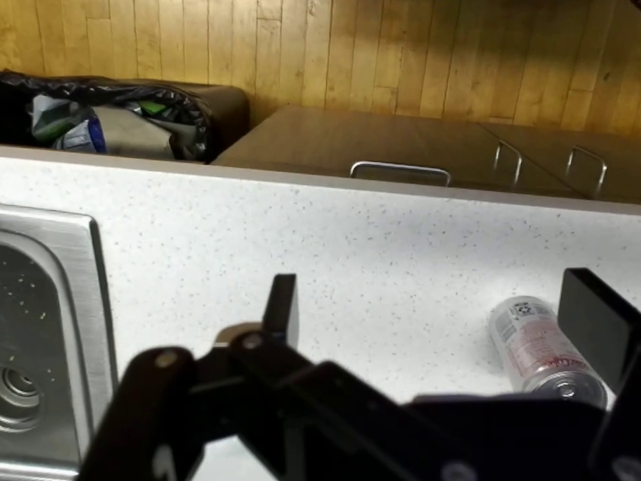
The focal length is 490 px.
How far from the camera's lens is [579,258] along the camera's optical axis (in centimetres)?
39.6

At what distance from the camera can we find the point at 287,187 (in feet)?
1.305

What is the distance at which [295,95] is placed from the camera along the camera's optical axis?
3.999 feet

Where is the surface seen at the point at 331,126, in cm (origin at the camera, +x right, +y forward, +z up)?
(2.1, 90.0, 20.9)

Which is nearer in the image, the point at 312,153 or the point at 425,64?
the point at 312,153

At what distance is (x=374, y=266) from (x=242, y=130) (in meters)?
0.757

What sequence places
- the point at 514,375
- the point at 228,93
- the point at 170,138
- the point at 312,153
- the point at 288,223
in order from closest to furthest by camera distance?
the point at 514,375 < the point at 288,223 < the point at 312,153 < the point at 170,138 < the point at 228,93

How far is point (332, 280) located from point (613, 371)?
300mm

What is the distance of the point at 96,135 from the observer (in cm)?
82.1

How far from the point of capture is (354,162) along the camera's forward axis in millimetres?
613

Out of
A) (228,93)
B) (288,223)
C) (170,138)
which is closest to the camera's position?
(288,223)

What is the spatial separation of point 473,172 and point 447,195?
272 mm

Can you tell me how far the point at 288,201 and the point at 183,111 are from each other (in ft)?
1.546

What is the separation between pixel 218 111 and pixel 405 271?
576 mm

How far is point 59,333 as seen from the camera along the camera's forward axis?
47.8 cm

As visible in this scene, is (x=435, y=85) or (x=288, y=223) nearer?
(x=288, y=223)

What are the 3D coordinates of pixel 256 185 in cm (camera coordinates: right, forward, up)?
(-5.1, 39.7, 4.4)

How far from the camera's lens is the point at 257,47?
3.888ft

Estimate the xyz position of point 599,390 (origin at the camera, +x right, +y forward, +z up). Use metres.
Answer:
(0.194, 0.333, -0.104)

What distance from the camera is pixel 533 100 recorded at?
1196 mm

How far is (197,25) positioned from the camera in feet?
3.864

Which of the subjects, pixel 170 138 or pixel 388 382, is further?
pixel 170 138

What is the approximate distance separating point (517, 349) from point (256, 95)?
40.07 inches
